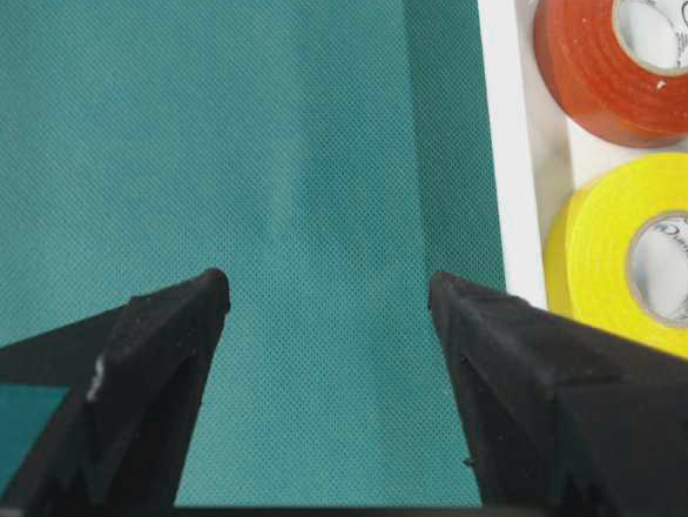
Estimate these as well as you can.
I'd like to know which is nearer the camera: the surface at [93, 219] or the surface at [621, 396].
the surface at [621, 396]
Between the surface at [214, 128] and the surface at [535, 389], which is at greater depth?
the surface at [214, 128]
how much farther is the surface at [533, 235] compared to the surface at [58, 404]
126 mm
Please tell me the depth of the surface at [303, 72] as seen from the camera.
249 mm
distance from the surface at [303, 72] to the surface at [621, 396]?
185 mm
